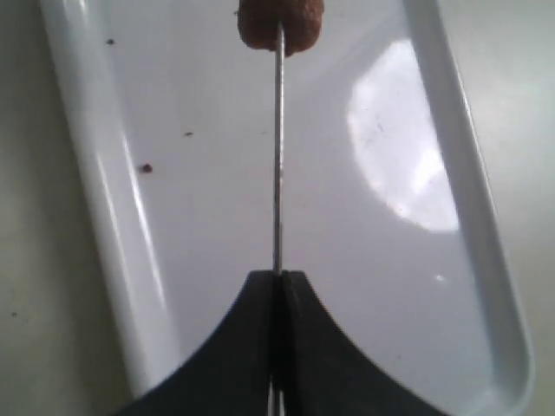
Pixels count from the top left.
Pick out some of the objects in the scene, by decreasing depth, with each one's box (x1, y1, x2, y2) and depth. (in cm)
- white plastic tray: [42, 0, 533, 416]; 20.8 cm
- brown meat piece: [238, 0, 324, 56]; 11.0 cm

